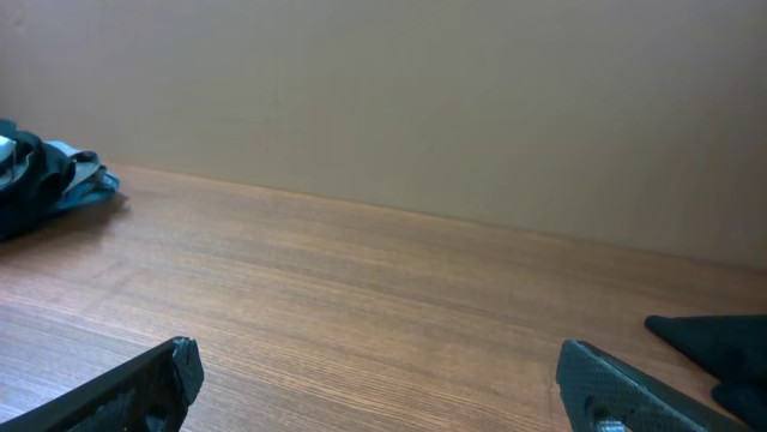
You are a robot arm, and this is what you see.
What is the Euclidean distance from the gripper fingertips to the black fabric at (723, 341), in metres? The gap between the jaw tips and the black fabric at (723, 341) is about 0.431 metres.
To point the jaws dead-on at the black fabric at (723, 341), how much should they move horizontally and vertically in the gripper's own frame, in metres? To center the black fabric at (723, 341) on the tool axis, the gripper moves 0.324 metres to the right and 0.189 metres down.
